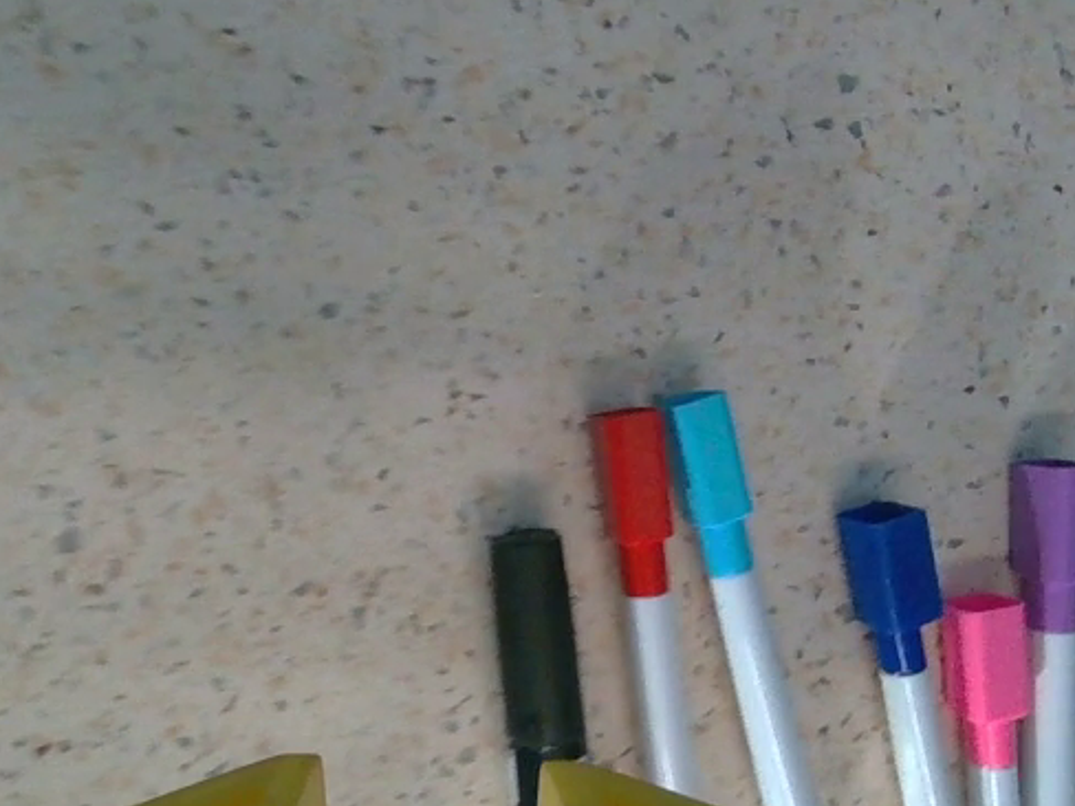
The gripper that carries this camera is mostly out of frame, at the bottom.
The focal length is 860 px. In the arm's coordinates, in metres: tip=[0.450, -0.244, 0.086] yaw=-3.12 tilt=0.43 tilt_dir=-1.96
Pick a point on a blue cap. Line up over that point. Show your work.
Blue cap: pixel (886, 540)
Where the gripper would land: (364, 639)
Error right in the picture ≈ 0.098 m
Error up in the picture ≈ 0.019 m
Picture right, in the arm's axes = (cos(yaw), sin(yaw)) = (cos(-3.12), sin(-3.12)) = (-1.000, -0.022)
Picture up, in the arm's axes = (-sin(yaw), cos(yaw)) = (0.022, -1.000)
Move = error right × picture right + error up × picture up = 0.098 × (-1.000, -0.022) + 0.019 × (0.022, -1.000) = (-0.098, -0.021) m
New position = tip + move = (0.450, -0.244) + (-0.098, -0.021) = (0.352, -0.265) m
Distance to move = √((-0.098)² + (-0.021)²) = 0.100 m
Lined up before moving (within 0.02 m)? 0.100 ≥ 0.02, so no
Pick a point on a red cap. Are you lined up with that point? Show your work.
Red cap: pixel (631, 456)
Where the gripper would land: (364, 639)
Error right in the picture ≈ 0.047 m
Error up in the picture ≈ 0.035 m
Picture right, in the arm's axes = (cos(yaw), sin(yaw)) = (cos(-3.12), sin(-3.12)) = (-1.000, -0.022)
Picture up, in the arm's axes = (-sin(yaw), cos(yaw)) = (0.022, -1.000)
Move = error right × picture right + error up × picture up = 0.047 × (-1.000, -0.022) + 0.035 × (0.022, -1.000) = (-0.046, -0.036) m
New position = tip + move = (0.450, -0.244) + (-0.046, -0.036) = (0.404, -0.280) m
Distance to move = √((-0.046)² + (-0.036)²) = 0.058 m
Lined up (within 0.02 m)? 0.058 ≥ 0.02, so no
